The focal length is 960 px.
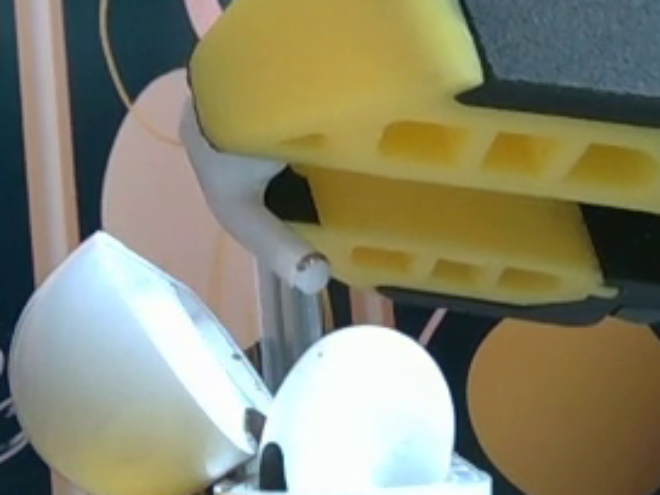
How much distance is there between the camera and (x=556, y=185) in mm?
121

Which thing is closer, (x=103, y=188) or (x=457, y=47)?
(x=457, y=47)

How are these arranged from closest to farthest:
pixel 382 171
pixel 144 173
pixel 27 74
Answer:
pixel 382 171 → pixel 27 74 → pixel 144 173

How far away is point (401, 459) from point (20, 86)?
645 mm

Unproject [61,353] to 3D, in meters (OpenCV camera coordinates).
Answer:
(-0.021, 0.008, 0.074)

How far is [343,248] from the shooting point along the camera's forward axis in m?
0.147

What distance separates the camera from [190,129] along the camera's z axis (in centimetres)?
13.4

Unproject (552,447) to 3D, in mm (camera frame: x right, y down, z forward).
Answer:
(180, 161, 778)

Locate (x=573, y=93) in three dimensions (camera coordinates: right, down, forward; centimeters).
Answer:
(2.6, -1.6, 10.1)

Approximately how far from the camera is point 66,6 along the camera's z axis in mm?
708

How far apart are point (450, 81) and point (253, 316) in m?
0.779

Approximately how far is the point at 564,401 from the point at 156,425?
0.735m

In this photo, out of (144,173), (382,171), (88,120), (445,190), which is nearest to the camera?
(382,171)

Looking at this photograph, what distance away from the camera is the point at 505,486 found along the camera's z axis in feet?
2.600

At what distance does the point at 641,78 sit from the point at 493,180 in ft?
0.085

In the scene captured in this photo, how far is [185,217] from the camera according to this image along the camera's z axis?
801 mm

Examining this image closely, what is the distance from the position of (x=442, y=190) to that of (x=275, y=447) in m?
0.083

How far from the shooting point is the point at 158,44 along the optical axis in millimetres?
791

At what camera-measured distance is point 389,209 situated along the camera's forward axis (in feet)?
0.475

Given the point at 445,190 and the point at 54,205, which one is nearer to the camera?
the point at 445,190

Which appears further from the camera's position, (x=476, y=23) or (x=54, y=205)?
(x=54, y=205)

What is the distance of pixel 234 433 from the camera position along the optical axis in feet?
0.237

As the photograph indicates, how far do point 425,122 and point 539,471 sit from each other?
713 millimetres
